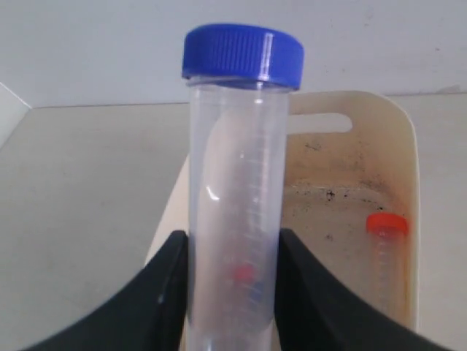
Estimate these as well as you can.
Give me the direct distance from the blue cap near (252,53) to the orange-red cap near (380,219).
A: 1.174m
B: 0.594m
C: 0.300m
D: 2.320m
C

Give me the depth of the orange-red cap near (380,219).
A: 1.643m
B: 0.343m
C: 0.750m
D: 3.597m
B

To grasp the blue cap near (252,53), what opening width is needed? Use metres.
0.012m

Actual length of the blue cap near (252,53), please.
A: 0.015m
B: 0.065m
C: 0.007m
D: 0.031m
D

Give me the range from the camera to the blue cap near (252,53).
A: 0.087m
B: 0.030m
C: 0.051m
A

